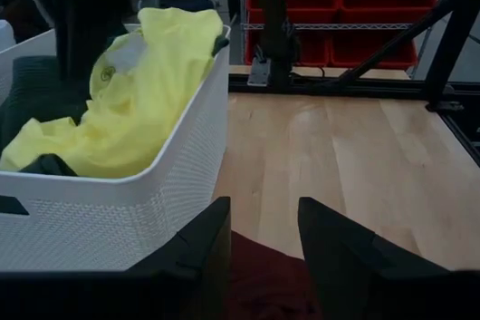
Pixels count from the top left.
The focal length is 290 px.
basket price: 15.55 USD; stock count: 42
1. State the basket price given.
The basket price is 15.55 USD.
2. In its own camera frame, must the tool tip rise or drop to point straight at the maroon garment at (264, 284)?
down
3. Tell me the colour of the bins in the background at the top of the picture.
The bins in the background are red.
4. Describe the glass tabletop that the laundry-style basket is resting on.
The tabletop isn't glass; it looks like light-coloured wood.
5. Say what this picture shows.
A dark two-fingered gripper is over a wooden surface with dark red fabric between its fingers, beside a white basket holding yellow and dark green cloth, with red bins on a rack behind.
